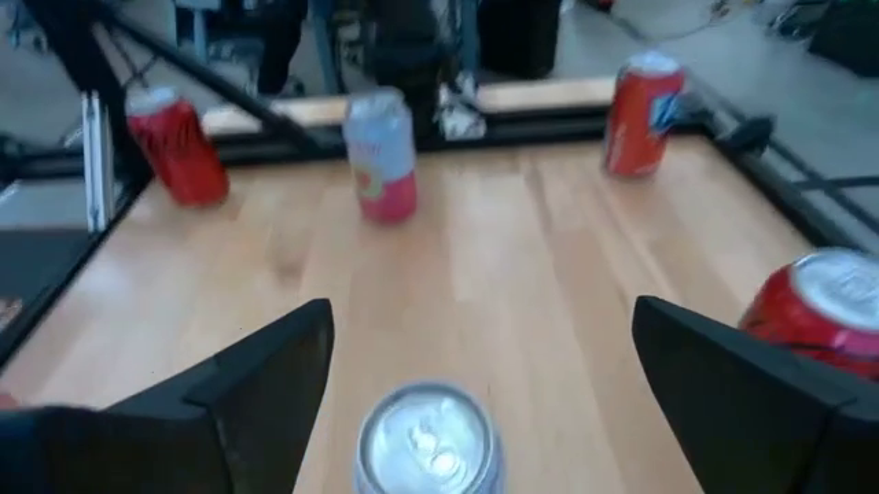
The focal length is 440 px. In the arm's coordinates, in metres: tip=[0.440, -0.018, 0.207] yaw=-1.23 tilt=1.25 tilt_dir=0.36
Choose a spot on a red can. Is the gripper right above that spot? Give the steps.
Red can: pixel (651, 73)
Where the gripper would land: (478, 475)
Gap right in the picture ≈ 0.192 m
Gap up in the picture ≈ 0.362 m
Picture right, in the arm's axes = (cos(yaw), sin(yaw)) = (cos(-1.23), sin(-1.23)) = (0.334, -0.942)
Picture up, in the arm's axes = (-sin(yaw), cos(yaw)) = (0.942, 0.334)
Move = gap right × picture right + gap up × picture up = 0.192 × (0.334, -0.942) + 0.362 × (0.942, 0.334) = (0.405, -0.060) m
Target = tip + move = (0.440, -0.018) + (0.405, -0.060) = (0.845, -0.078) m
Length of the move = √(0.405² + (-0.060)²) = 0.409 m
Lined up (within 0.02 m)? 0.409 ≥ 0.02, so no
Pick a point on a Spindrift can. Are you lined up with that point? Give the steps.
Spindrift can: pixel (377, 128)
Where the gripper would land: (478, 475)
Gap right in the picture ≈ -0.070 m
Gap up in the picture ≈ 0.301 m
Picture right, in the arm's axes = (cos(yaw), sin(yaw)) = (cos(-1.23), sin(-1.23)) = (0.334, -0.942)
Picture up, in the arm's axes = (-sin(yaw), cos(yaw)) = (0.942, 0.334)
Move = gap right × picture right + gap up × picture up = -0.070 × (0.334, -0.942) + 0.301 × (0.942, 0.334) = (0.260, 0.166) m
Target = tip + move = (0.440, -0.018) + (0.260, 0.166) = (0.700, 0.148) m
Length of the move = √(0.260² + 0.166²) = 0.308 m
Lined up (within 0.02 m)? 0.308 ≥ 0.02, so no
